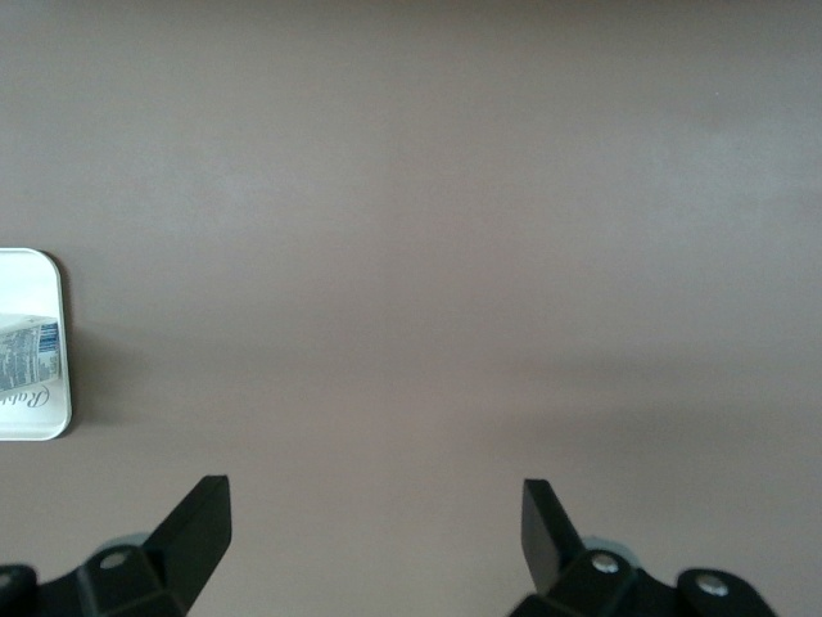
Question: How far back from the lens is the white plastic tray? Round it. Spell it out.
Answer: Fifty-five centimetres

